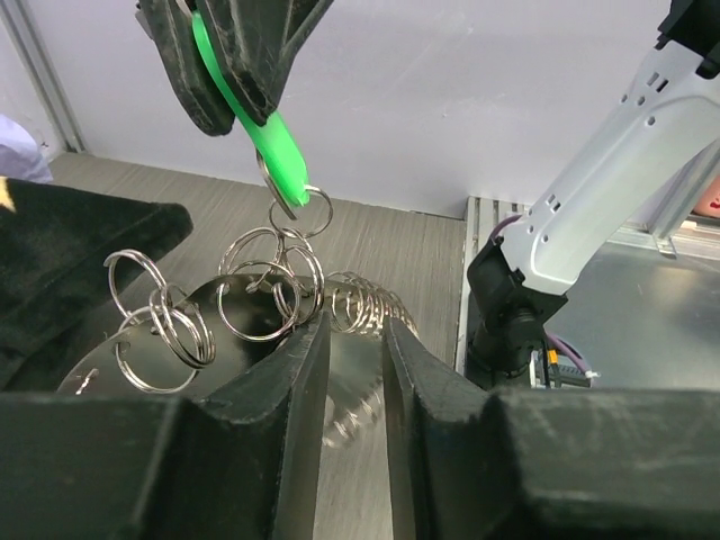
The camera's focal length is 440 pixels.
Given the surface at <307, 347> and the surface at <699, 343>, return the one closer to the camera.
The surface at <307, 347> is closer to the camera.

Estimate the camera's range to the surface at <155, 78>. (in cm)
The camera is 69.8 centimeters from the surface at <155, 78>.

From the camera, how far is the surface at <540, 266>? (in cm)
Roughly 36.8 centimeters.

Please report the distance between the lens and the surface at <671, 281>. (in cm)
Maybe 60.9 centimeters.

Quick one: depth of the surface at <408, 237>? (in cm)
The depth is 65.0 centimeters.

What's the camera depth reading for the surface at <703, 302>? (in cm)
It's about 58.4 centimeters away.

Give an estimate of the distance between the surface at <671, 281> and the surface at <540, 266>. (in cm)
37.3 centimeters or so.

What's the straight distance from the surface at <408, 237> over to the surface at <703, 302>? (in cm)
They're about 40.4 centimeters apart.

